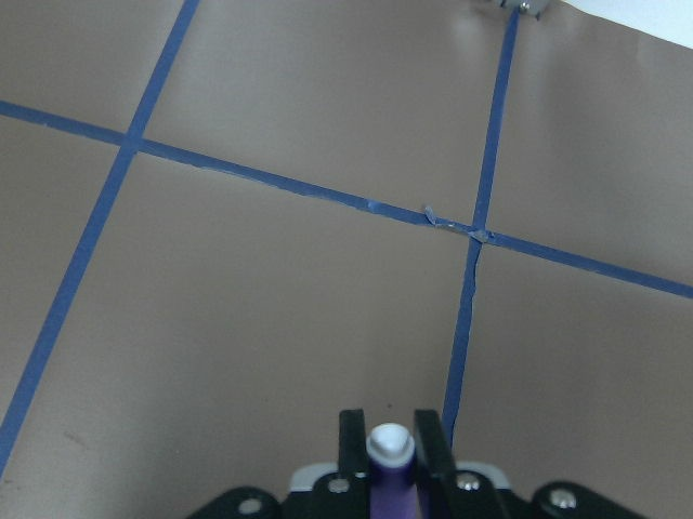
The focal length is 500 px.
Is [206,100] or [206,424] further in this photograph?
[206,100]

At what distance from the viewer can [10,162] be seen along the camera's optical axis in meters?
0.32

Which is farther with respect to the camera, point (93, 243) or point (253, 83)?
point (253, 83)

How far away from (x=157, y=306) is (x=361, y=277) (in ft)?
0.42

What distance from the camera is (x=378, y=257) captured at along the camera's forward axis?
341mm

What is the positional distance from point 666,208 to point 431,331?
223 millimetres

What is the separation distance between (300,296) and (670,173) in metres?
0.32

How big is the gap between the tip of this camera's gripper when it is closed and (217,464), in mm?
165

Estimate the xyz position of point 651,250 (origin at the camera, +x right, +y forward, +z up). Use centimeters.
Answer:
(22.9, 38.0, 0.9)

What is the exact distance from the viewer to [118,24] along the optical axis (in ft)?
1.19

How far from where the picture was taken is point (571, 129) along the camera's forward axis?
402mm

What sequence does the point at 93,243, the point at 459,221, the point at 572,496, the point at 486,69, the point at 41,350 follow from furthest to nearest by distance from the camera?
the point at 486,69 → the point at 459,221 → the point at 93,243 → the point at 41,350 → the point at 572,496

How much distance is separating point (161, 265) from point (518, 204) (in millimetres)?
253

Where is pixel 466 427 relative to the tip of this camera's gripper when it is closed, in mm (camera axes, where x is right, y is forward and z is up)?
(61, 156, -47)

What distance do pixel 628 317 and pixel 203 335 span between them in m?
0.29

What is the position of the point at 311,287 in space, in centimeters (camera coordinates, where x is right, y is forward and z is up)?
(-2.5, 32.7, -1.7)

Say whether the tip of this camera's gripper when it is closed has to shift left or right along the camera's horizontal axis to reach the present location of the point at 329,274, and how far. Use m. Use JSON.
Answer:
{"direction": "left", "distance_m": 0.025}

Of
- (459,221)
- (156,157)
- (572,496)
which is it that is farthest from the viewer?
(459,221)

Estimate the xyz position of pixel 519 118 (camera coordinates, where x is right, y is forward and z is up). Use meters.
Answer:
(0.134, 0.396, 0.113)

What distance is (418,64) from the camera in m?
0.40

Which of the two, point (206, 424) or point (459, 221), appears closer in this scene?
point (206, 424)

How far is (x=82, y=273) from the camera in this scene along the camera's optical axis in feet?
1.01

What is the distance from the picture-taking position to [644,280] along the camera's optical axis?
37.0cm

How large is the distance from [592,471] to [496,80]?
11.64 inches

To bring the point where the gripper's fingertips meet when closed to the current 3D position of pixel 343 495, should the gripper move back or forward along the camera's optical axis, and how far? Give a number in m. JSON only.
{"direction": "back", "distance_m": 0.051}

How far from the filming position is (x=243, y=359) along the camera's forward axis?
0.31 metres

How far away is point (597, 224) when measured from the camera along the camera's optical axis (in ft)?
1.24
